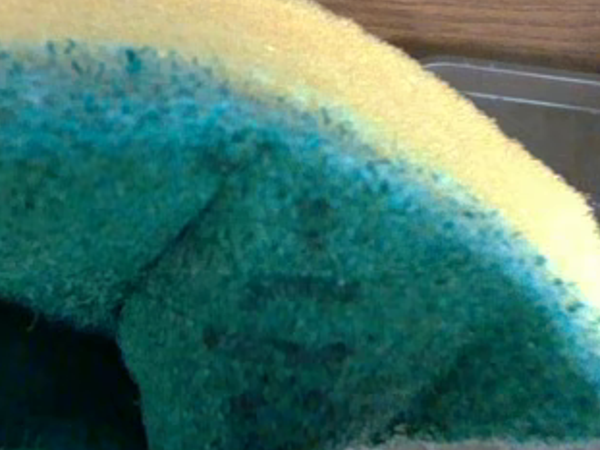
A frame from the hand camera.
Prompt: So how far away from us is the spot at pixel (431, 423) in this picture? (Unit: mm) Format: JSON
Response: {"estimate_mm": 76}

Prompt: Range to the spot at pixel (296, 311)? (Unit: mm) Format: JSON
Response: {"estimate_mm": 63}

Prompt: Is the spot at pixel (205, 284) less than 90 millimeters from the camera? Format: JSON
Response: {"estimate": true}

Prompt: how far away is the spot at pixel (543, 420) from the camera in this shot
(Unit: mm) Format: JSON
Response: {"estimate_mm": 71}

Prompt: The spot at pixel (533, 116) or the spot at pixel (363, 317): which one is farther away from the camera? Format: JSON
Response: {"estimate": "spot at pixel (533, 116)"}

